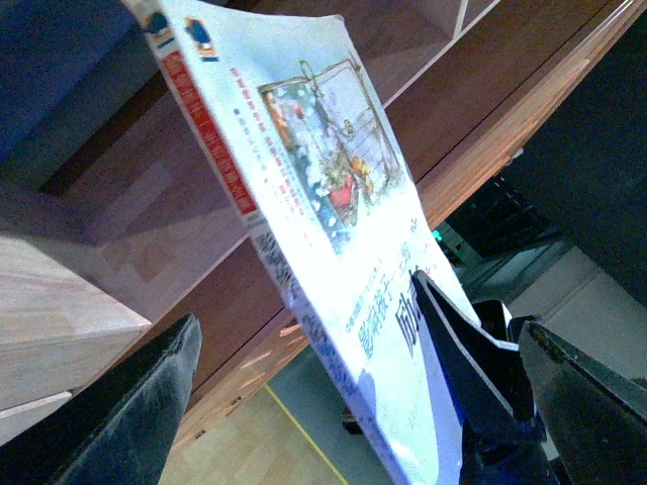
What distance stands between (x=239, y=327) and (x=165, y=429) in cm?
71.4

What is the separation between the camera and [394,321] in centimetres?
16.9

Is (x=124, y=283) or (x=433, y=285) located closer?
(x=433, y=285)

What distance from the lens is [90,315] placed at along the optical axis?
540 millimetres

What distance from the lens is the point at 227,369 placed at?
30.69 inches

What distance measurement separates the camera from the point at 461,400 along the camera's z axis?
202 millimetres

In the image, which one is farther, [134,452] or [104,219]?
[104,219]

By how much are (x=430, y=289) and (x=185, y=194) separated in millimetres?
562

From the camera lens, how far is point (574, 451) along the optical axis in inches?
3.29

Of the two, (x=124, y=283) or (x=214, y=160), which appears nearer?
(x=214, y=160)

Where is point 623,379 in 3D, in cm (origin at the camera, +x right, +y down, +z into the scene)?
(5.9, 2.6, 7.8)

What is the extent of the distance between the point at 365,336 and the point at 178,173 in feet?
2.05

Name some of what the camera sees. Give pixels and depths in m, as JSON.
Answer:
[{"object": "white paperback", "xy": [304, 182], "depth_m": 0.138}]

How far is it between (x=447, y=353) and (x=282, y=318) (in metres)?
0.60

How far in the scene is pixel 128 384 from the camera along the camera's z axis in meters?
0.07

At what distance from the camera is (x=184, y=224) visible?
0.67 m

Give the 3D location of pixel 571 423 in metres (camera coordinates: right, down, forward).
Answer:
(0.052, 0.037, 0.084)

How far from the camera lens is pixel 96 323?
1.768ft
